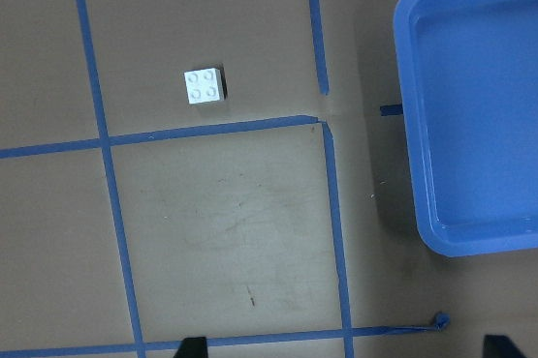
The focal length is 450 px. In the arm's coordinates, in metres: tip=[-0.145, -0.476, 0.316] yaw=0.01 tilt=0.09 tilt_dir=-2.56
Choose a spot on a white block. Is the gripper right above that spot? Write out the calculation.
White block: at (204, 83)
Where the gripper would land: (346, 187)
Error right in the picture ≈ -0.146 m
Error up in the picture ≈ 0.109 m
Picture right, in the arm's axes = (cos(yaw), sin(yaw)) = (cos(0.01), sin(0.01)) = (1.000, 0.010)
Picture up, in the arm's axes = (-sin(yaw), cos(yaw)) = (-0.010, 1.000)
Move = error right × picture right + error up × picture up = -0.146 × (1.000, 0.010) + 0.109 × (-0.010, 1.000) = (-0.147, 0.108) m
Target = tip + move = (-0.145, -0.476) + (-0.147, 0.108) = (-0.292, -0.368) m
Length of the move = √((-0.147)² + 0.108²) = 0.182 m
Lined up (within 0.02 m)? 0.182 ≥ 0.02, so no
